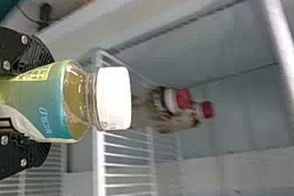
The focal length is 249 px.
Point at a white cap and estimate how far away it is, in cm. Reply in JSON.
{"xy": [114, 98], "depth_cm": 14.2}
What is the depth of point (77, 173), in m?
0.85
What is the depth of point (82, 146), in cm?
88.1
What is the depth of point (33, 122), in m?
0.14
